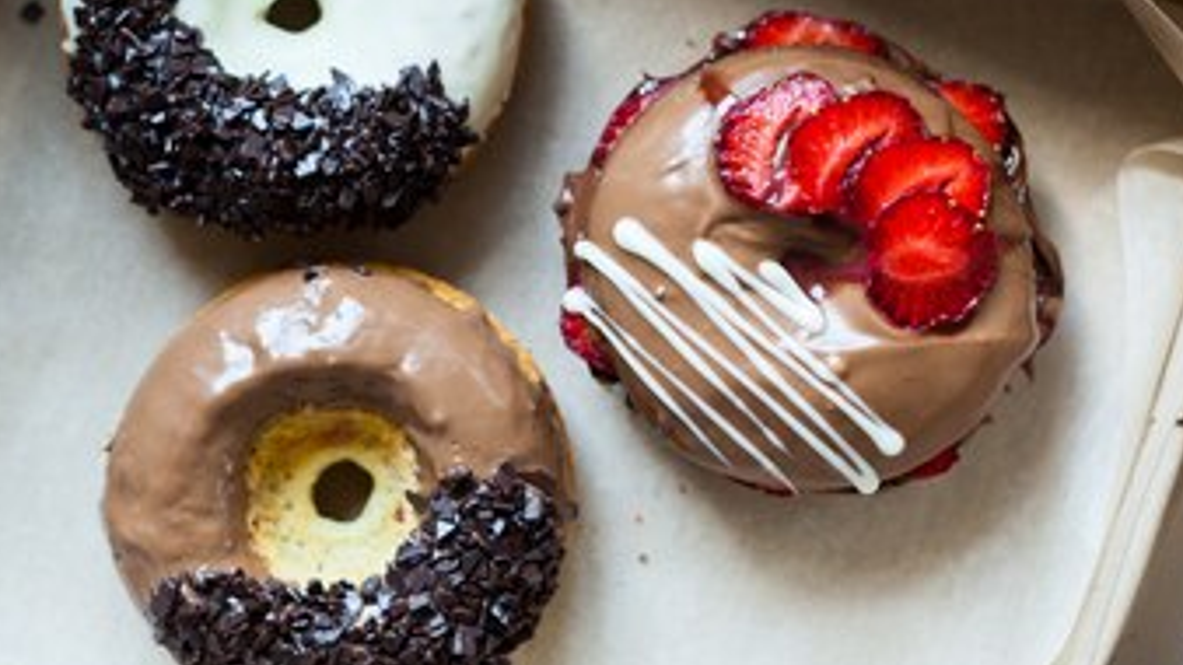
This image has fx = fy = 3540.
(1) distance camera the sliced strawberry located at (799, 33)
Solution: 63.3 centimetres
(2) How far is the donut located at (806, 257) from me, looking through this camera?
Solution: 61.6 centimetres
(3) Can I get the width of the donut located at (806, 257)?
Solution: 8.8 centimetres
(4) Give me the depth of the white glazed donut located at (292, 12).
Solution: 66.1 centimetres
